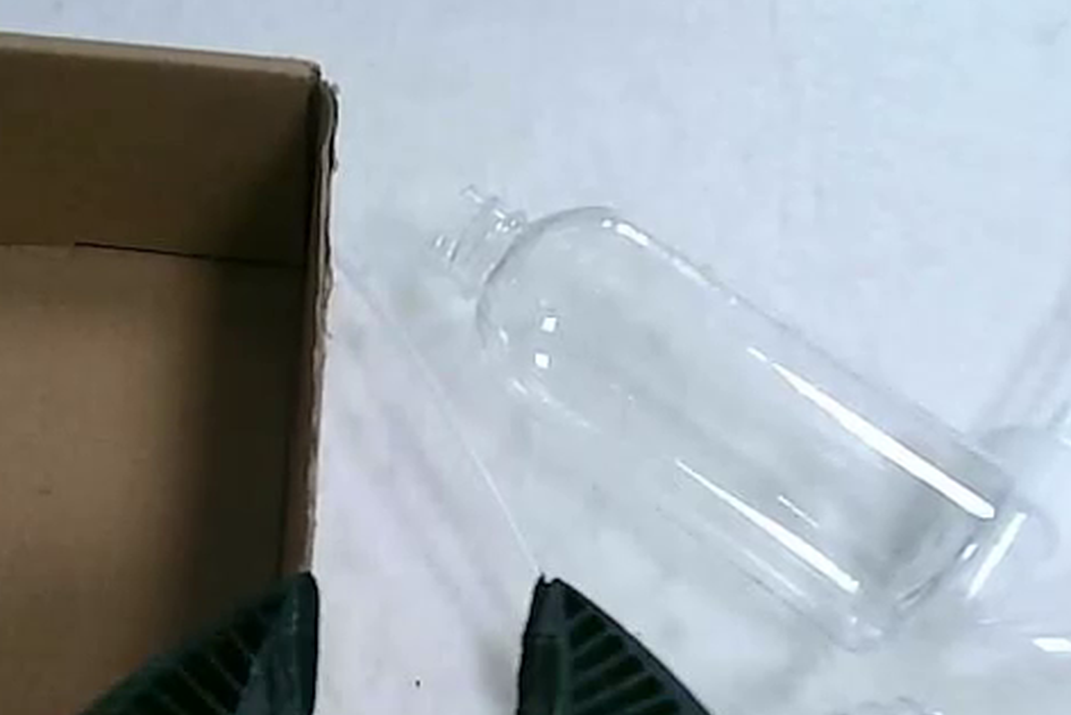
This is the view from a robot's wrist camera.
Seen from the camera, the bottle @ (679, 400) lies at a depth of 22.4 cm.
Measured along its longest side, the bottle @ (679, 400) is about 12.9 cm.
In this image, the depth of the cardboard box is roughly 20.3 cm.
